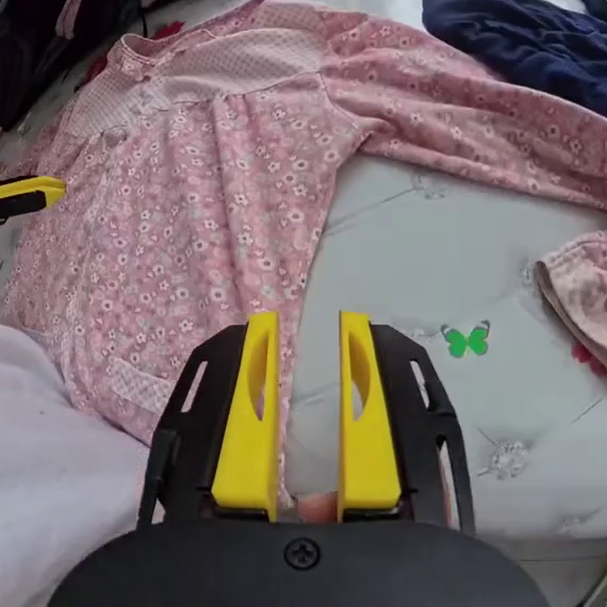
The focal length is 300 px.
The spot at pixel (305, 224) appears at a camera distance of 22.8 cm.
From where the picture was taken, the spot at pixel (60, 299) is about 30.0 cm away.
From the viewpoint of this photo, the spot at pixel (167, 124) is 28.2 cm away.
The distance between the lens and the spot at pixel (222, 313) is 23.5 cm.
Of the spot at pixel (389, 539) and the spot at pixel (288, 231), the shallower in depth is the spot at pixel (389, 539).
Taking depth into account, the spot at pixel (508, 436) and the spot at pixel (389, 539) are 20.3 cm apart.
